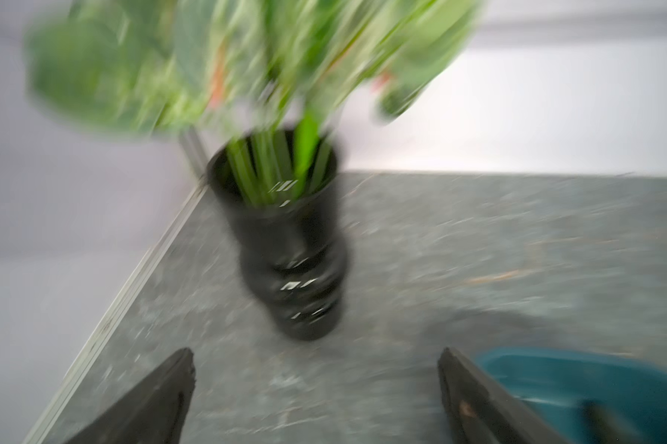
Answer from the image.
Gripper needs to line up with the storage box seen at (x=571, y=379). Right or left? right
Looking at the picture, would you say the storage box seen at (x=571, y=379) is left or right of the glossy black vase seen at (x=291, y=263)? right
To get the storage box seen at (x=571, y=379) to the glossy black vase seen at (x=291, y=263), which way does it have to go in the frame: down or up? up
